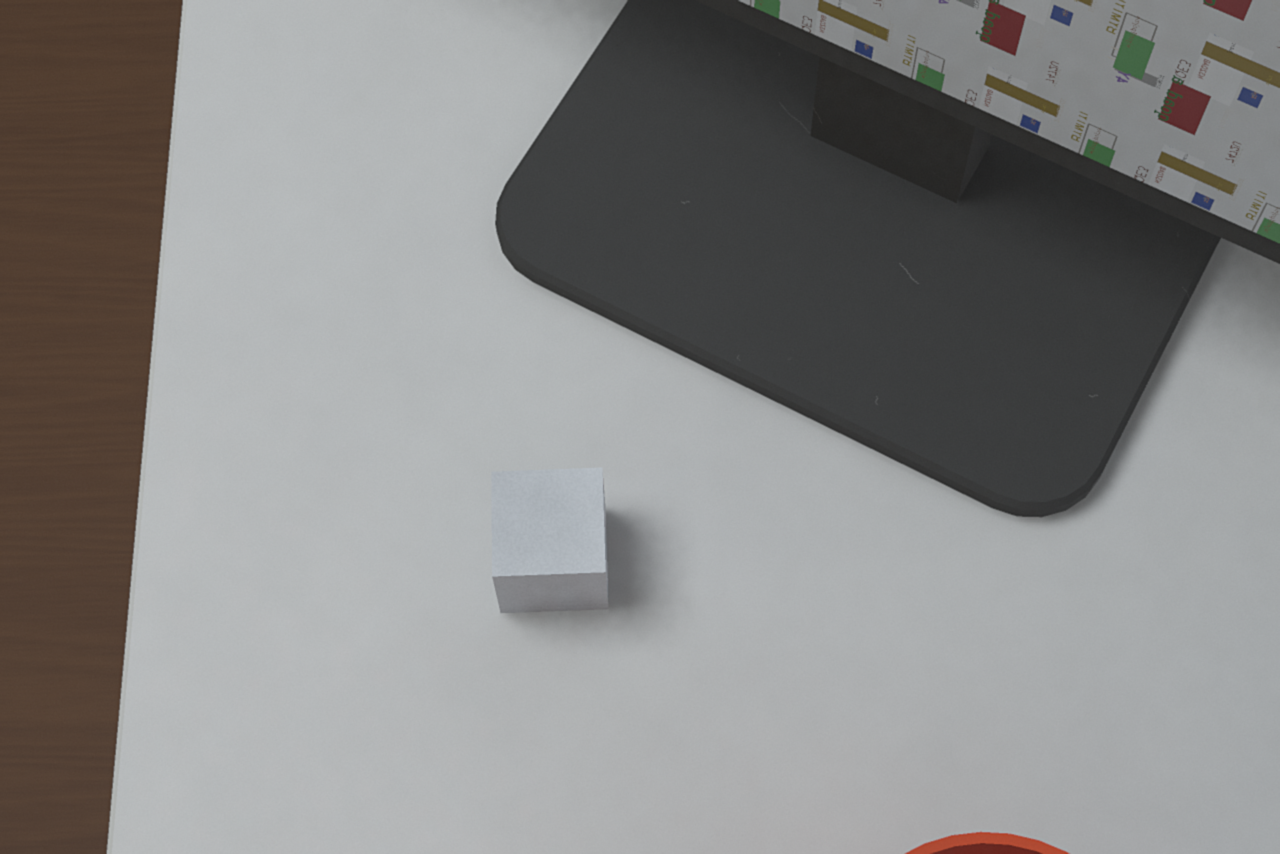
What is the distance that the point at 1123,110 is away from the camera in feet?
1.963

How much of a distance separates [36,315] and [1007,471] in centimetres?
117.9

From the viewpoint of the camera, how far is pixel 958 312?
0.689 m

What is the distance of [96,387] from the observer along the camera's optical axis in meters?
1.651

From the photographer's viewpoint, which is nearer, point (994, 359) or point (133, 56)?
point (994, 359)

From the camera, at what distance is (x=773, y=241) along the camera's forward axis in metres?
0.700

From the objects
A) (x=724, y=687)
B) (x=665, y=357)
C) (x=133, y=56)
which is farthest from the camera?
(x=133, y=56)

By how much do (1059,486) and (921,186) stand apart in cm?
11.5

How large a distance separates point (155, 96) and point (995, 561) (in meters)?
1.252

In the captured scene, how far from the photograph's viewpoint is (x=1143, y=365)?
680 millimetres

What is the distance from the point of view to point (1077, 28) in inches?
22.75

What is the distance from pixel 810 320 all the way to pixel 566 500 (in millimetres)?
109

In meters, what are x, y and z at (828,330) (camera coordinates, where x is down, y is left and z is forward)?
(-0.031, -0.061, 0.687)

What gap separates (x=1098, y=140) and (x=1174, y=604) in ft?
0.488

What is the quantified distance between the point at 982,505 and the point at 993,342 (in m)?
0.054

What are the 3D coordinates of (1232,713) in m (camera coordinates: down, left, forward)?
(0.088, -0.181, 0.643)

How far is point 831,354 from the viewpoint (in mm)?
683

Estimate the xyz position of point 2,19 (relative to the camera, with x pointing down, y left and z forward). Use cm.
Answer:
(-34.7, 54.3, 179.3)

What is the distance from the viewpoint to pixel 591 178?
71.1 centimetres

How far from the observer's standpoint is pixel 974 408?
2.214ft

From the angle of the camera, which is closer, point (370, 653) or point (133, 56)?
point (370, 653)

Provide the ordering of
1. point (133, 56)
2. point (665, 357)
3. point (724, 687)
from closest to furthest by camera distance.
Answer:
point (724, 687) → point (665, 357) → point (133, 56)

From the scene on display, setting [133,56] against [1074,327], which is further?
[133,56]
